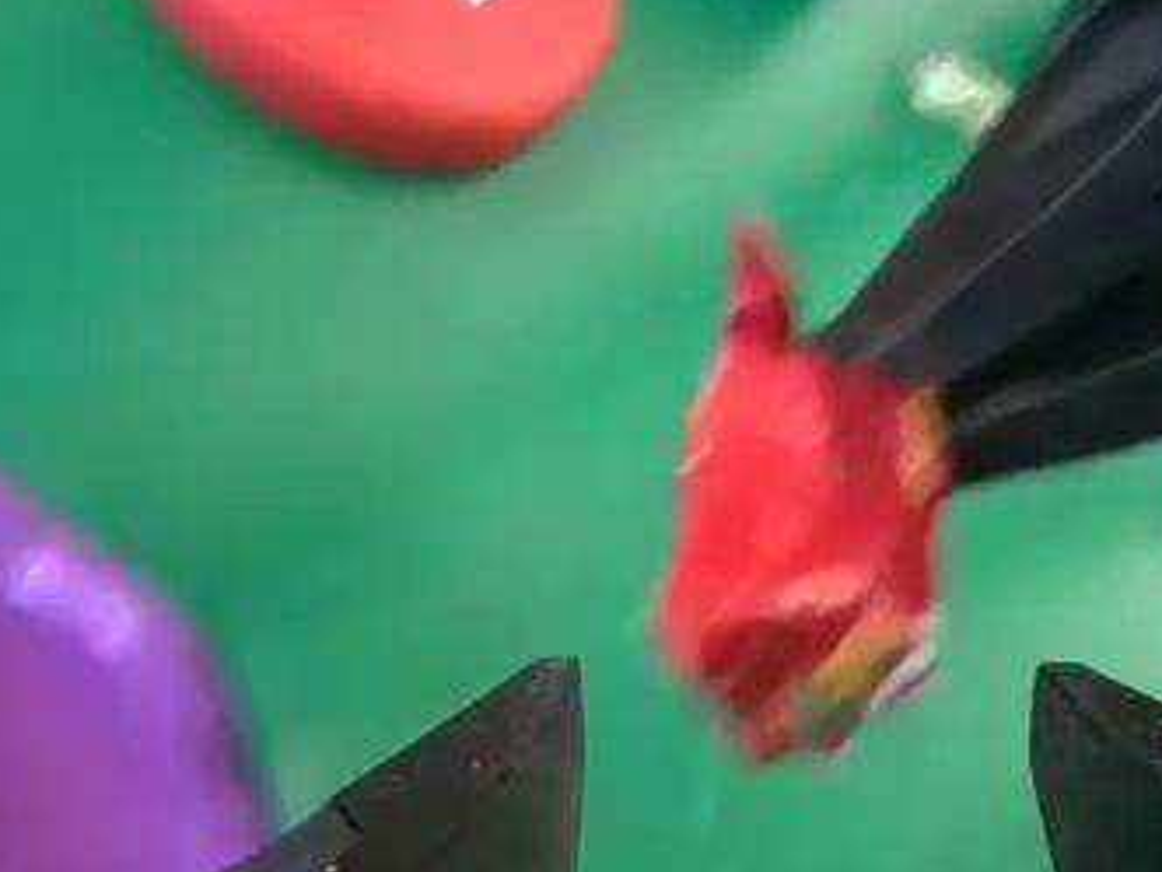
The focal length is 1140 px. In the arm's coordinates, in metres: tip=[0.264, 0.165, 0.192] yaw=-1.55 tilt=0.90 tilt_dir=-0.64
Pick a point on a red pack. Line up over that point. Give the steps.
Red pack: at (813, 481)
Going straight down, the gripper lands at: (785, 714)
Gap right in the image: about 0.000 m
Gap up in the image: about 0.024 m
Image right, in the arm's axes = (cos(yaw), sin(yaw)) = (cos(-1.55), sin(-1.55)) = (0.021, -1.000)
Image up, in the arm's axes = (-sin(yaw), cos(yaw)) = (1.000, 0.021)
Move = gap right * image right + gap up * image up = 0.000 * (0.021, -1.000) + 0.024 * (1.000, 0.021) = (0.024, 0.001) m
Goal = tip + move = (0.264, 0.165) + (0.024, 0.001) = (0.288, 0.166) m
Distance to move = sqrt(0.024^2 + 0.001^2) = 0.024 m
Already lined up (within 0.02 m)? 0.024 >= 0.02, so no
